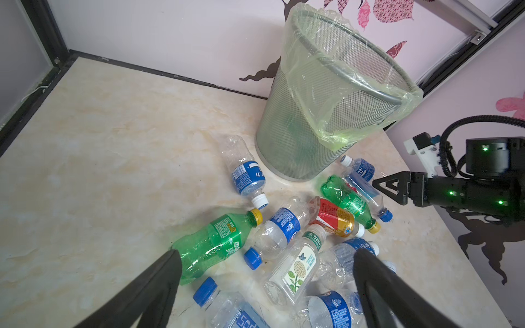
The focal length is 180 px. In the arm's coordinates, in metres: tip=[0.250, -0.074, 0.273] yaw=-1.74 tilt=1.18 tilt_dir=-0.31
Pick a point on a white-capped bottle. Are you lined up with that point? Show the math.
White-capped bottle: pixel (248, 178)
Where the gripper would land if lowered vertically: (211, 299)
Offset right in the image ≈ 0.039 m
Offset up in the image ≈ 0.183 m
Image right, in the arm's axes = (cos(yaw), sin(yaw)) = (cos(-1.74), sin(-1.74)) = (-0.168, -0.986)
Image up, in the arm's axes = (-sin(yaw), cos(yaw)) = (0.986, -0.168)
Move = offset right · image right + offset up · image up = 0.039 · (-0.168, -0.986) + 0.183 · (0.986, -0.168) = (0.174, -0.069) m
Goal = tip + move = (0.250, -0.074) + (0.174, -0.069) = (0.424, -0.143) m
Distance to move = √(0.174² + (-0.069)²) = 0.187 m
Lined up (within 0.02 m)? 0.187 ≥ 0.02, so no
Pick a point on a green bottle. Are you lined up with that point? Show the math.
Green bottle: pixel (208, 246)
Where the gripper would land if lowered vertically: (211, 299)
Offset right in the image ≈ -0.017 m
Offset up in the image ≈ 0.059 m
Image right, in the arm's axes = (cos(yaw), sin(yaw)) = (cos(-1.74), sin(-1.74)) = (-0.168, -0.986)
Image up, in the arm's axes = (-sin(yaw), cos(yaw)) = (0.986, -0.168)
Move = offset right · image right + offset up · image up = -0.017 · (-0.168, -0.986) + 0.059 · (0.986, -0.168) = (0.061, 0.007) m
Goal = tip + move = (0.250, -0.074) + (0.061, 0.007) = (0.311, -0.067) m
Distance to move = √(0.061² + 0.007²) = 0.061 m
Lined up (within 0.02 m)? 0.061 ≥ 0.02, so no
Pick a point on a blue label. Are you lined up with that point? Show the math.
Blue label: pixel (283, 217)
Where the gripper would land if lowered vertically: (211, 299)
Offset right in the image ≈ 0.113 m
Offset up in the image ≈ 0.119 m
Image right, in the arm's axes = (cos(yaw), sin(yaw)) = (cos(-1.74), sin(-1.74)) = (-0.168, -0.986)
Image up, in the arm's axes = (-sin(yaw), cos(yaw)) = (0.986, -0.168)
Move = offset right · image right + offset up · image up = 0.113 · (-0.168, -0.986) + 0.119 · (0.986, -0.168) = (0.098, -0.131) m
Goal = tip + move = (0.250, -0.074) + (0.098, -0.131) = (0.348, -0.205) m
Distance to move = √(0.098² + (-0.131)²) = 0.164 m
Lined up (within 0.02 m)? 0.164 ≥ 0.02, so no
